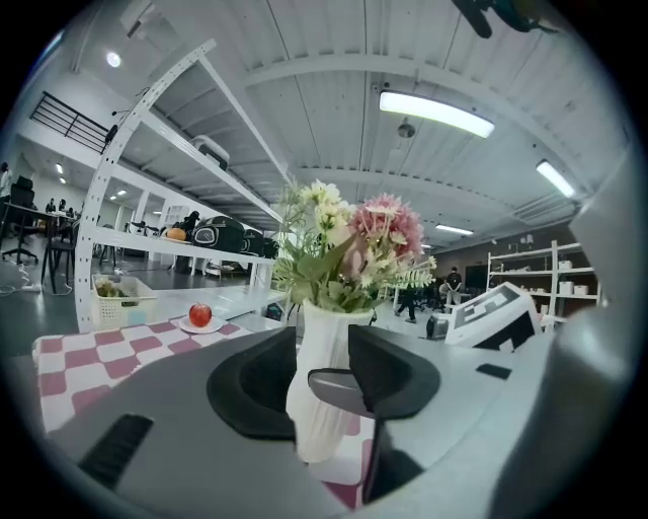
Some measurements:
Question: please estimate depth for pixel [217, 175]
Answer: I'd say 64.6 cm.

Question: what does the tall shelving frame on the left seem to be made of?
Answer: it looks like white painted metal.

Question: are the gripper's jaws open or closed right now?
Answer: they're closed around the white vase.

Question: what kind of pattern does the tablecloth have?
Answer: it has a red and white checkered pattern.

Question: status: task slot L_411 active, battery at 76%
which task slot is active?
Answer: the active task slot is L_411.

Question: What's the camera depth reading for the vase at [323, 342]?
Answer: 13.5 cm, roughly.

